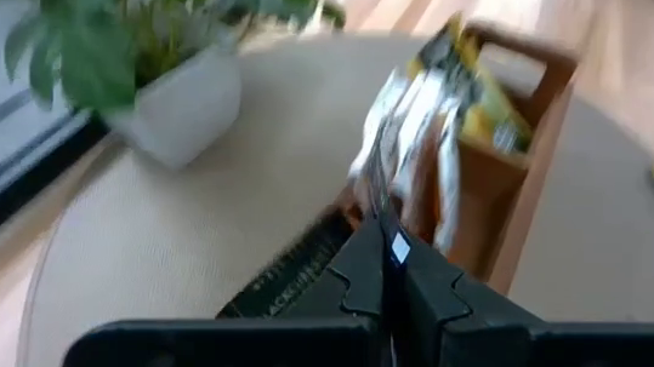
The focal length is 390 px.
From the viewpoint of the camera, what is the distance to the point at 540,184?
0.179 metres

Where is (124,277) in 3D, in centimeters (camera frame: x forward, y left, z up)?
(20.4, 10.1, -4.7)

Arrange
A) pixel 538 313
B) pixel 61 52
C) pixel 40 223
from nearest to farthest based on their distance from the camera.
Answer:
1. pixel 61 52
2. pixel 538 313
3. pixel 40 223

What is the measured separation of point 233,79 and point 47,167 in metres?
0.118

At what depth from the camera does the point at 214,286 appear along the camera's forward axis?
20.1 centimetres

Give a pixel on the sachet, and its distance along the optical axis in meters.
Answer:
(285, 282), 0.136 meters

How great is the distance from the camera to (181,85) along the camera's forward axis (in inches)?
7.76

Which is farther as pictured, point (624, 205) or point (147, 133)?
point (624, 205)

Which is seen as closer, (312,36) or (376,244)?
(376,244)

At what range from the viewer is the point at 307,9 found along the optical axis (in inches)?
8.31

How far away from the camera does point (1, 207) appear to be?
0.722ft

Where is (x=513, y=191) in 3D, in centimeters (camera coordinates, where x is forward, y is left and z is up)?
(19.8, -9.7, -0.4)

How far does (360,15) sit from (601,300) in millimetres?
295

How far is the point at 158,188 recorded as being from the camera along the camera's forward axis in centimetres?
23.7

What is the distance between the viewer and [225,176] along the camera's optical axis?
9.56 inches

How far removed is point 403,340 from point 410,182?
0.238 feet

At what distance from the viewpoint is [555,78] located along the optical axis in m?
0.223
